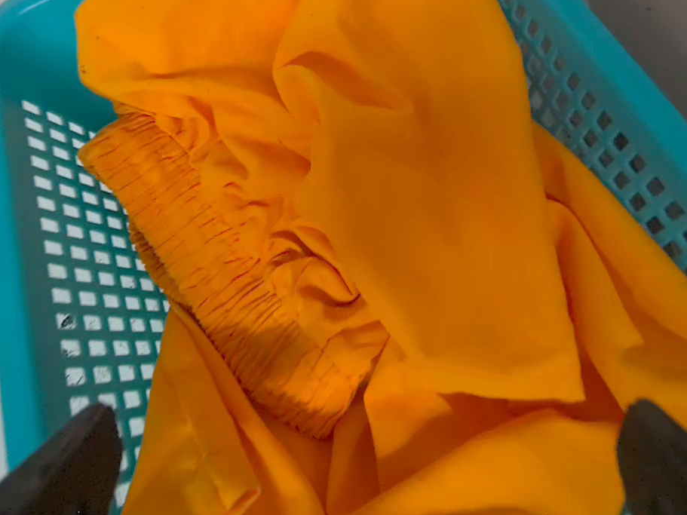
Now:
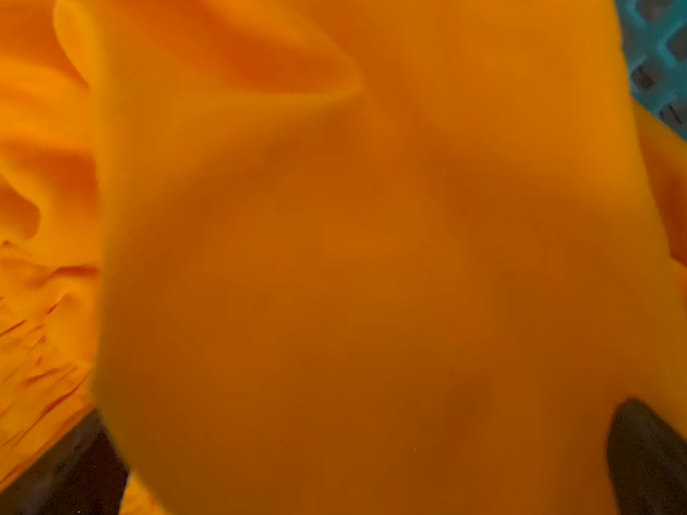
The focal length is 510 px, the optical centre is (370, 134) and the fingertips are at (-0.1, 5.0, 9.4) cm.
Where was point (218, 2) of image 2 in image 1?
[355, 70]
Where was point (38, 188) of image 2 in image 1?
[250, 157]
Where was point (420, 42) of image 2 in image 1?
[440, 93]
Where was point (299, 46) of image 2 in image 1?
[386, 90]
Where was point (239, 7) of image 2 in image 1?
[364, 73]
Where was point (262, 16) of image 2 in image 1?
[372, 77]
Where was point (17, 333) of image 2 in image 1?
[224, 235]
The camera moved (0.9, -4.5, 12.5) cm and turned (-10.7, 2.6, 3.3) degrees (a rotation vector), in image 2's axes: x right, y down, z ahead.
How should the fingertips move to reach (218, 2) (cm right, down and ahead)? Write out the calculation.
In image 1: (355, 70)
Lens distortion: small
With the camera's turn undone = (355, 70) rotated by (10.7, -2.6, -3.3) degrees = (324, -29)
Parallax in x = 324 - 218 = 106 px
Pixels from centre = 324 - 370 = -46 px
Depth = (focal length * move right - pixels from centre * move ahead) / parallax = (510 * 0.9 - (-46) * 12.5) / 106 = (459 - (-575)) / 106 = 1034 / 106 = 9.8 cm
Right of the camera = (x - centre x) * depth / focal length = (218 - 370) * 9.8 / 510 = -2.9 cm
Down from the camera = (y - centre y) * depth / focal length = (2 - 134) * 9.8 / 510 = -2.5 cm
Offset = (right, down, depth) - fingertips = (-2.9, -2.5, 9.8) - (-0.1, 5.0, 9.4) = (-2.8, -7.5, 0.4) cm
Is that point where the fingertips would close? no
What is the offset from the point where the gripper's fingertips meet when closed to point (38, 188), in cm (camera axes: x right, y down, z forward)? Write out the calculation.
In image 1: (250, 157)
Lens distortion: small
With the camera's turn undone = (250, 157) rotated by (10.7, -2.6, -3.3) degrees = (223, 69)
Parallax in x = 223 - 38 = 185 px
Pixels from centre = 223 - 370 = -147 px
Depth = (focal length * move right - pixels from centre * move ahead) / parallax = (510 * 0.9 - (-147) * 12.5) / 185 = (459 - (-1837.5)) / 185 = 2296.5 / 185 = 12.4 cm
Right of the camera = (x - centre x) * depth / focal length = (38 - 370) * 12.4 / 510 = -8.1 cm
Down from the camera = (y - centre y) * depth / focal length = (188 - 134) * 12.4 / 510 = 1.3 cm
Offset = (right, down, depth) - fingertips = (-8.1, 1.3, 12.4) - (-0.1, 5.0, 9.4) = (-8.0, -3.7, 3.0) cm
Is that point where the fingertips would close? no
